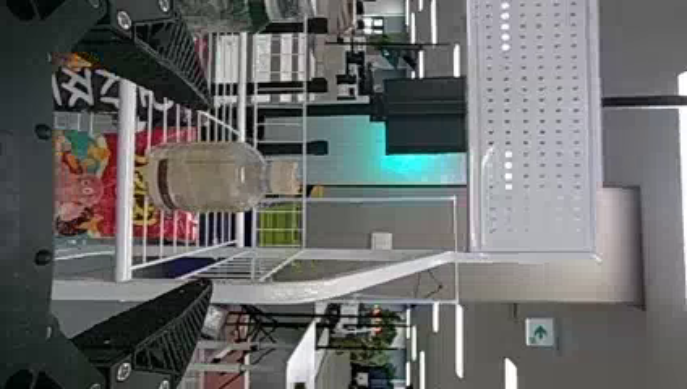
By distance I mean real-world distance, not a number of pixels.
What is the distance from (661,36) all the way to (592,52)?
2199 mm

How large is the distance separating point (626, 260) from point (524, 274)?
0.585 meters

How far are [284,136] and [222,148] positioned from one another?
2.036m

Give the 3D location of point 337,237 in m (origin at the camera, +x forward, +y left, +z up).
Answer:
(2.187, 0.068, -0.276)

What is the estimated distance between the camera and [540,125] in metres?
0.510

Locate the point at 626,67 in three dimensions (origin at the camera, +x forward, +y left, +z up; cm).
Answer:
(225.9, -179.8, 81.5)

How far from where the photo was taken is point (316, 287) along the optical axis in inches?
10.97

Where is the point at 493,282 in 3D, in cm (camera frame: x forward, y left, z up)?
(208.4, -85.9, -53.4)

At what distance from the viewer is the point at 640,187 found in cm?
204.6

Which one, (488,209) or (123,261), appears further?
(488,209)

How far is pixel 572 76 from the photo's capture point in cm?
51.3

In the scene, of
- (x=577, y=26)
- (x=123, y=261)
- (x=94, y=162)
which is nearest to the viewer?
(x=123, y=261)

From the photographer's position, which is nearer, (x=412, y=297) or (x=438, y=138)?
(x=438, y=138)

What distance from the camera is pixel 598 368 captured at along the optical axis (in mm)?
2314

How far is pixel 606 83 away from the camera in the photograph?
2.421 meters

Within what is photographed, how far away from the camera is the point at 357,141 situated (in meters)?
2.235

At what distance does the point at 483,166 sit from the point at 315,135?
183.7cm

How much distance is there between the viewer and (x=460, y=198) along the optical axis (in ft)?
6.984

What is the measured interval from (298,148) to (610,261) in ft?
6.232

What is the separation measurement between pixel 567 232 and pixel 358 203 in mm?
1710

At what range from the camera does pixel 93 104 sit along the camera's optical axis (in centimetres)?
49.3

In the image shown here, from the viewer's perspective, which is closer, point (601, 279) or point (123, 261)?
point (123, 261)

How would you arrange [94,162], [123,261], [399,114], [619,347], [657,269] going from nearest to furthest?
[123,261]
[94,162]
[399,114]
[657,269]
[619,347]
